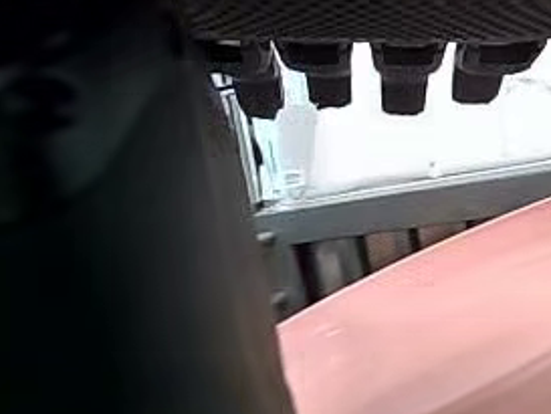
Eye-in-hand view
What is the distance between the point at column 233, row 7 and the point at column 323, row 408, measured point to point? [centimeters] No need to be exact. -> 15 centimeters
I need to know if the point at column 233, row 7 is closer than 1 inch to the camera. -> No
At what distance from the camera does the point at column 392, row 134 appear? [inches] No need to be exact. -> 17 inches
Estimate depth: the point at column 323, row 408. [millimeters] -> 193 millimeters
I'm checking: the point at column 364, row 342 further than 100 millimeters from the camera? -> Yes
